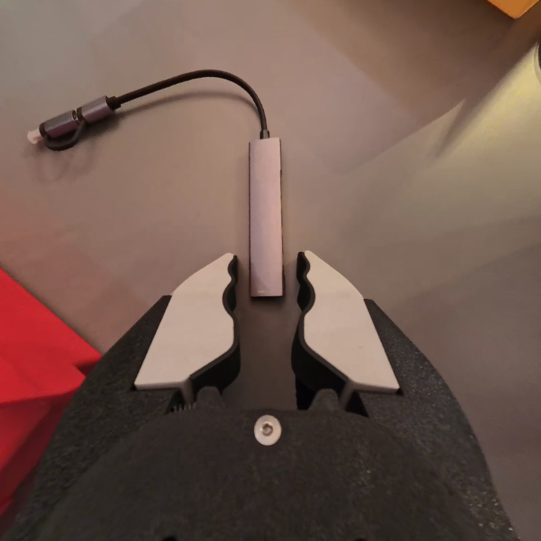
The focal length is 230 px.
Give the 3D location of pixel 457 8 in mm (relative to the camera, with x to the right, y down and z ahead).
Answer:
(145, -203, 176)

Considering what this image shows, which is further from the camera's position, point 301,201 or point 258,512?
point 301,201

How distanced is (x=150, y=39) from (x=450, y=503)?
289 millimetres

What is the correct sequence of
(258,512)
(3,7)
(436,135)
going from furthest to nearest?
(3,7) → (436,135) → (258,512)

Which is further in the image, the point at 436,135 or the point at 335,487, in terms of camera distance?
the point at 436,135

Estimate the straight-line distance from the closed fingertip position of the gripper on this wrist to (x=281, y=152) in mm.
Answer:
77

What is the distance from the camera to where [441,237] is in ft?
0.482

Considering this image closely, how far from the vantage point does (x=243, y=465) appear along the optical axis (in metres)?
0.044

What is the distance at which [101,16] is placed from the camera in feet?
0.593

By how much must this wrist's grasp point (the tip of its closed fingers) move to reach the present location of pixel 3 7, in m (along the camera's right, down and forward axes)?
(-0.215, -0.204, 0.040)

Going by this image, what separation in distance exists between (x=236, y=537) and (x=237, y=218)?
14.0cm

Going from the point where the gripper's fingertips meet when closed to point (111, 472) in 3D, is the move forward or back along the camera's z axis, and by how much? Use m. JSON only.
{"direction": "back", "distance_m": 0.101}

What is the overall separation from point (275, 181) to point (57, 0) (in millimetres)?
241

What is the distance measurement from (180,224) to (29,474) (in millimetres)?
167

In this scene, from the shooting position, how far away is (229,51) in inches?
6.84

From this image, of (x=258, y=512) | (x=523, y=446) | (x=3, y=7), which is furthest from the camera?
(x=3, y=7)

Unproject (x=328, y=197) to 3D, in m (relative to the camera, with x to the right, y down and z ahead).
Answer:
(0.039, -0.049, 0.153)

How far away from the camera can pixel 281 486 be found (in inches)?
1.64

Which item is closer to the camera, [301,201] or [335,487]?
[335,487]

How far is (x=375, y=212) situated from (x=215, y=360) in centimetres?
13.7

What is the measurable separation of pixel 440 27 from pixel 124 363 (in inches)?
11.57

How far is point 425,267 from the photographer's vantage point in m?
0.144

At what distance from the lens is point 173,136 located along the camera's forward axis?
0.534ft

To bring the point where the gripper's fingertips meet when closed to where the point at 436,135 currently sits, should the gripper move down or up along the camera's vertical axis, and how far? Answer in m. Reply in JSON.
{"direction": "up", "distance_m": 0.086}

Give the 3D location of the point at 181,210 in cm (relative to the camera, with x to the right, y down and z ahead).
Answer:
(-6.0, -4.0, 15.3)

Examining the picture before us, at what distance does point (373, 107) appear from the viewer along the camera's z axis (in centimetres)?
16.4

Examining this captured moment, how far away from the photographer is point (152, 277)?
0.480 ft
